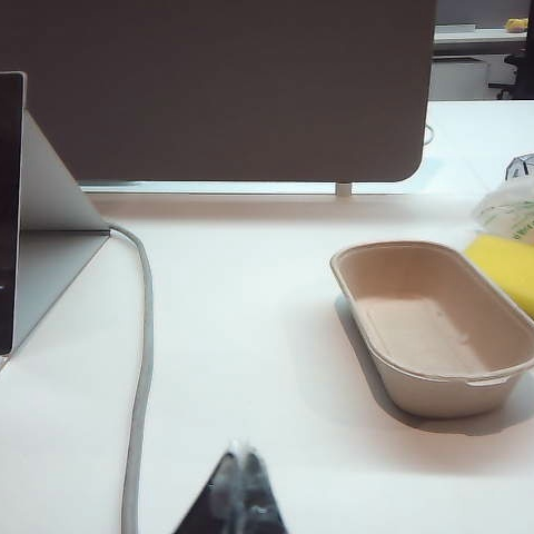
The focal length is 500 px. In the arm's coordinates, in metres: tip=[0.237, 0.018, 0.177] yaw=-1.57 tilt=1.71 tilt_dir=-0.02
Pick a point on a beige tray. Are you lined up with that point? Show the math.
Beige tray: at (450, 342)
Spot straight below the gripper: below the image
Error right in the image ≈ 0.120 m
Error up in the image ≈ 0.262 m
Image right, in the arm's axes = (cos(yaw), sin(yaw)) = (cos(-1.57), sin(-1.57)) = (0.001, -1.000)
Image up, in the arm's axes = (-sin(yaw), cos(yaw)) = (1.000, 0.001)
Move = error right · image right + error up · image up = 0.120 · (0.001, -1.000) + 0.262 · (1.000, 0.001) = (0.262, -0.120) m
Goal = tip + move = (0.237, 0.018) + (0.262, -0.120) = (0.499, -0.102) m
Length of the move = √(0.262² + (-0.120)²) = 0.288 m
Lined up (within 0.02 m)? 0.288 ≥ 0.02, so no
